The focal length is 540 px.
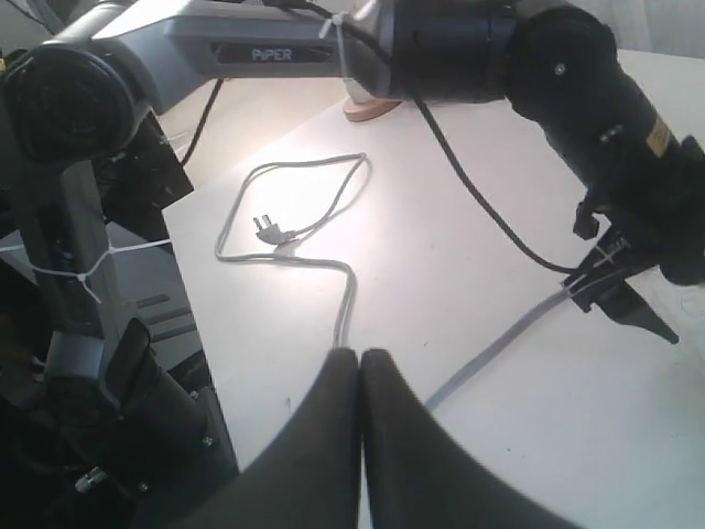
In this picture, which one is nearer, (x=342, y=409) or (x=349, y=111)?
(x=342, y=409)

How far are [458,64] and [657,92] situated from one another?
53.8cm

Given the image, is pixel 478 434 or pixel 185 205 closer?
pixel 478 434

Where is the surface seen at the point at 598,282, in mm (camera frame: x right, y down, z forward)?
(168, 27, 373)

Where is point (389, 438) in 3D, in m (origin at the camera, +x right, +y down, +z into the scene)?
(0.006, 0.029, 0.081)

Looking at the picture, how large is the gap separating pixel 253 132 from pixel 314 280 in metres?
0.649

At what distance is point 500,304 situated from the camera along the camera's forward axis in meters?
0.511

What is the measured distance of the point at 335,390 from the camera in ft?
0.313

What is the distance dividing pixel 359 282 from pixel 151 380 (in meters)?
0.239

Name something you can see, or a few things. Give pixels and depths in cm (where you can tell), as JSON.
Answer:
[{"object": "plug", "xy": [267, 229], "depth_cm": 76.3}, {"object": "cord", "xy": [346, 301]}]

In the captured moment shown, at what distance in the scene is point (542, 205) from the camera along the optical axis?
23.85 inches

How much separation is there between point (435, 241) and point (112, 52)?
40.2 centimetres

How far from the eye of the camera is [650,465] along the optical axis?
35.0 centimetres

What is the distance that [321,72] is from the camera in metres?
0.326

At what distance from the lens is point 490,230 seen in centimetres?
60.8

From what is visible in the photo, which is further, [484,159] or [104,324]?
[484,159]

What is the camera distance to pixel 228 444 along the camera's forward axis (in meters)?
0.534

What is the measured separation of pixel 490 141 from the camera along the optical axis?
2.520ft
